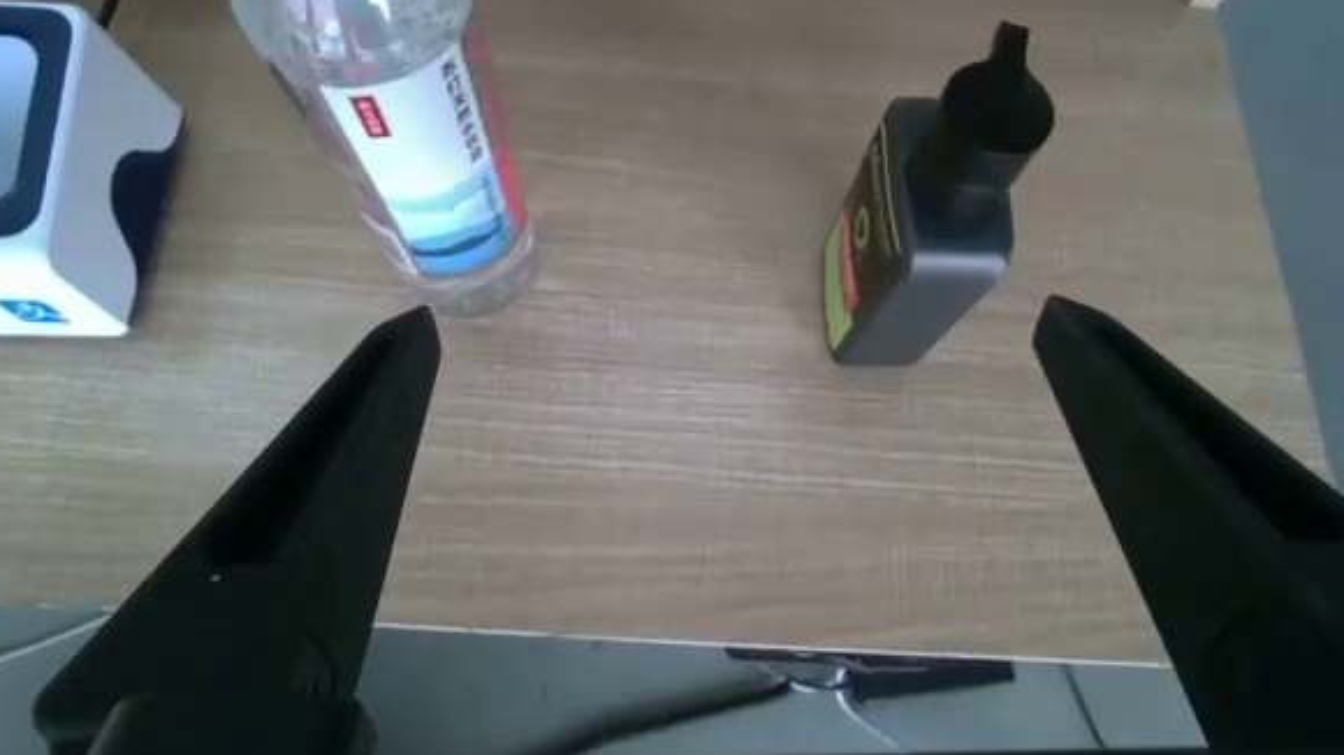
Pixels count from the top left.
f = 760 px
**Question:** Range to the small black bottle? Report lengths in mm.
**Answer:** 225 mm.

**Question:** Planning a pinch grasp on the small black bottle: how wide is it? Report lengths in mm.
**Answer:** 56 mm.

